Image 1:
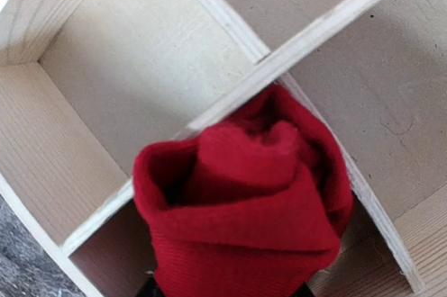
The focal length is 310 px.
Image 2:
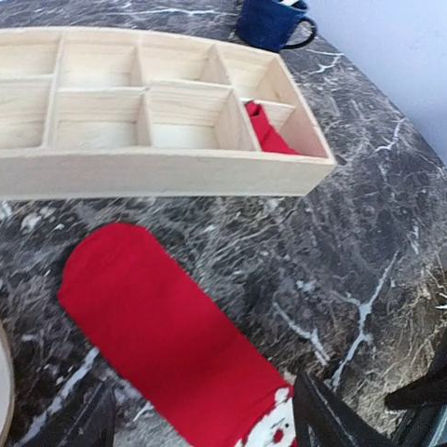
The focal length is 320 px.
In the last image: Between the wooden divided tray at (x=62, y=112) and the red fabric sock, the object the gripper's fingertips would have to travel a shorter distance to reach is the red fabric sock.
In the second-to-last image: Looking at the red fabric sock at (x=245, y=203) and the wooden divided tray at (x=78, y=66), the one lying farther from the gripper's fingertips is the wooden divided tray.
